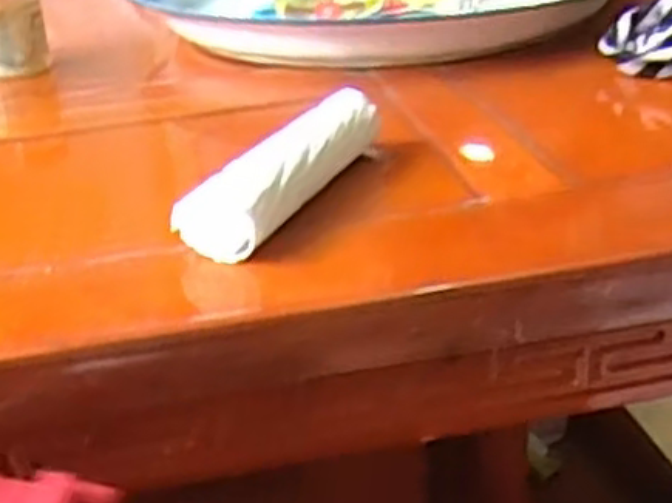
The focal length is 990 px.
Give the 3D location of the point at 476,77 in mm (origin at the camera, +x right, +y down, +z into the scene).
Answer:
(81, -101, 583)

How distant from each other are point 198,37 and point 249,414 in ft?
1.14

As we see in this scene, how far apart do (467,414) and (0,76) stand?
16.15 inches

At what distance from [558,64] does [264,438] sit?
320mm

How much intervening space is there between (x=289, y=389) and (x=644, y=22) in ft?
1.05

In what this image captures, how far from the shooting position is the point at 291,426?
378 mm

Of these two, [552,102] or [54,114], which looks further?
[54,114]

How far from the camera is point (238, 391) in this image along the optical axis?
1.185 feet

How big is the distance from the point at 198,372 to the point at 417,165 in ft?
0.50

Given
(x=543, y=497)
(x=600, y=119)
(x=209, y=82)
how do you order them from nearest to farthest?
1. (x=600, y=119)
2. (x=209, y=82)
3. (x=543, y=497)

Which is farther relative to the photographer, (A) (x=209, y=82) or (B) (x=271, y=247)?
(A) (x=209, y=82)

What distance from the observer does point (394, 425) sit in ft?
1.26

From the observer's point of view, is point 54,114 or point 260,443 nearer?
point 260,443

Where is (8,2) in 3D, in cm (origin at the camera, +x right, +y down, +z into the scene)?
(-21.1, -16.1, 63.3)

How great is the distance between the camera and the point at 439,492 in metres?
0.51

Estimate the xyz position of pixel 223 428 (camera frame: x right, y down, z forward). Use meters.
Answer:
(-0.043, 0.067, 0.370)

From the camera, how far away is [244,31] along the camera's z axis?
0.64 m

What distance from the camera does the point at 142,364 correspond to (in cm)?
34.1

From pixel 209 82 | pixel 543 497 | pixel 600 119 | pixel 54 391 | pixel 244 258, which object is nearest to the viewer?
pixel 54 391

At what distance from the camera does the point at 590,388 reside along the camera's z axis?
40.2cm

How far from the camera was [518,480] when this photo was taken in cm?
51.7

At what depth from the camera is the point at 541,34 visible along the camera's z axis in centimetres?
62.4
